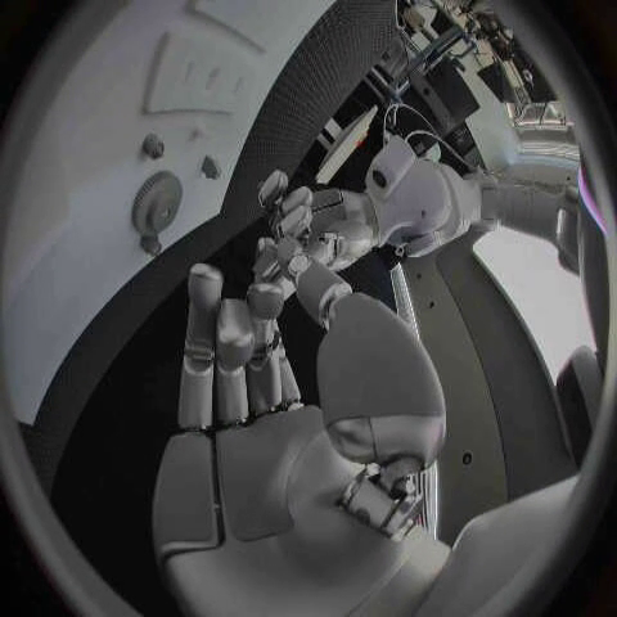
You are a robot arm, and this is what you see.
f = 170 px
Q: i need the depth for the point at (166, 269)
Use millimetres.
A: Around 228 millimetres.
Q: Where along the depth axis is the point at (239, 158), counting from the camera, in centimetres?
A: It's 22.9 centimetres away.
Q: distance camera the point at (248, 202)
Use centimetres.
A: I'd estimate 39.9 centimetres.
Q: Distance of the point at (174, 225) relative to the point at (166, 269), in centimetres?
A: Estimated: 7.8 centimetres.
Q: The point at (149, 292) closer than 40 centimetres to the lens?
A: yes
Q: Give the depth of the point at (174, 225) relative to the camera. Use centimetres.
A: Around 18.4 centimetres.
